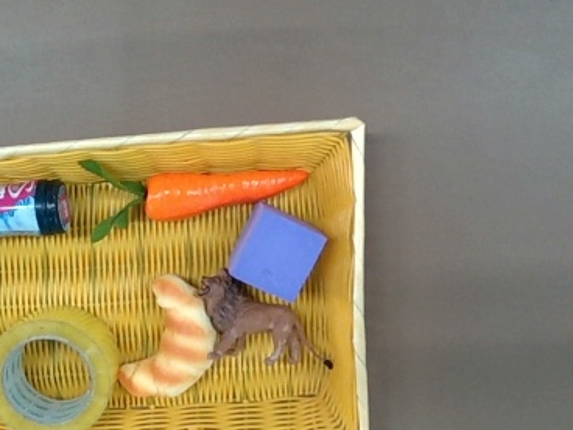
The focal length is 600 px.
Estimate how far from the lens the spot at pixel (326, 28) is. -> 21.3 inches.
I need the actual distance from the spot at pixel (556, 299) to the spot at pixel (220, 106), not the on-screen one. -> 14.2 inches.
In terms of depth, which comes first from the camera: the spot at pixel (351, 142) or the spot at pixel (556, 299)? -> The spot at pixel (351, 142).
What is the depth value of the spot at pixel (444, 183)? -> 22.1 inches.
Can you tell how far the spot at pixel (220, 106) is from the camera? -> 21.3 inches.
